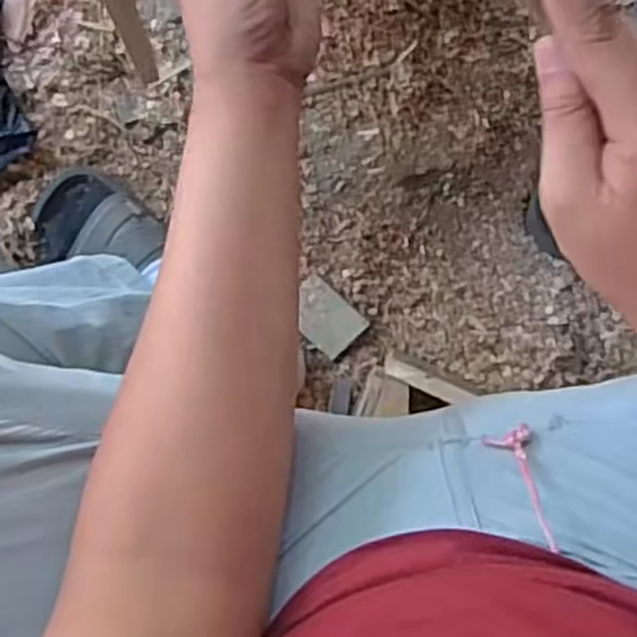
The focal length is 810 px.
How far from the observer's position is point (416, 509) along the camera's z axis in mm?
416

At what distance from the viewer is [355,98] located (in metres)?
0.735

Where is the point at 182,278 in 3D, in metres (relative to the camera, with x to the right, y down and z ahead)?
(-0.065, -0.021, 0.388)

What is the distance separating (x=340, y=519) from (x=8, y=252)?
1.444 feet

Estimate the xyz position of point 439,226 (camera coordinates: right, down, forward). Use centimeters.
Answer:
(11.5, -9.0, 76.3)

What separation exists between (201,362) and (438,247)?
0.432 m

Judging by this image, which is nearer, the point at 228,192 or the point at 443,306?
the point at 228,192

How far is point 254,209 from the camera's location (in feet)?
1.343

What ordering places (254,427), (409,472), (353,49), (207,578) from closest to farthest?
(207,578)
(254,427)
(409,472)
(353,49)

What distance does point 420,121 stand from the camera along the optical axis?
0.736 meters

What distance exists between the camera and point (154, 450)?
35.8 centimetres

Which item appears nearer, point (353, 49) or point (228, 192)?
point (228, 192)

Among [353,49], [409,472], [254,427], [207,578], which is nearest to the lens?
[207,578]

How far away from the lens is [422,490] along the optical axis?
16.63 inches

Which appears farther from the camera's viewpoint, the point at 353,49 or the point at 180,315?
the point at 353,49

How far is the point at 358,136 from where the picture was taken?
747 millimetres

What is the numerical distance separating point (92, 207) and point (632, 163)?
0.529 metres

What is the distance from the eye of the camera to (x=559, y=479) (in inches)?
16.25

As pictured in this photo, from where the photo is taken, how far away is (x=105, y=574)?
1.086 feet

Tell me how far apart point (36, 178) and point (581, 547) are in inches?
21.73

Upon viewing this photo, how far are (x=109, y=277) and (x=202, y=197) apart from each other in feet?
0.818

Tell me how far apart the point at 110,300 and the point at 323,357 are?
26.2cm

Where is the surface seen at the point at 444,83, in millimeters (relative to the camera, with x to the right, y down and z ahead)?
(119, -221, 731)
